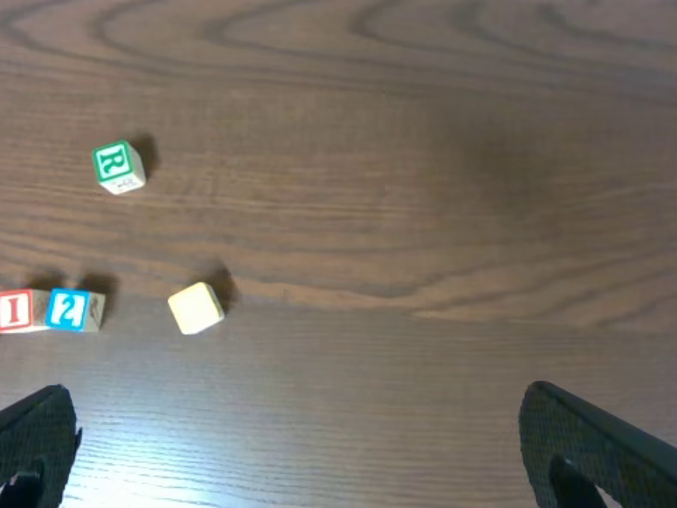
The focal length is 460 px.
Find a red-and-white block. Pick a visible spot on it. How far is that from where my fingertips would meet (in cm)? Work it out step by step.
Where the fingertips would meet: at (289, 420), depth ≈ 9.5 cm
Red-and-white block: at (20, 304), depth ≈ 34.6 cm
Ahead = object depth − fingertip depth = 34.6 − 9.5 = 25.1 cm
Right of the fingertips ≈ -20.5 cm
Down from the fingertips ≈ 0.5 cm
Straight-line distance = √(ahead² + right² + down²) = √(25.1² + (-20.5)² + 0.5²) = 32.4 cm
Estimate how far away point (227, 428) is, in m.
0.355
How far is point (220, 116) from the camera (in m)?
0.402
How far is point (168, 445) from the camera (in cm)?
35.5
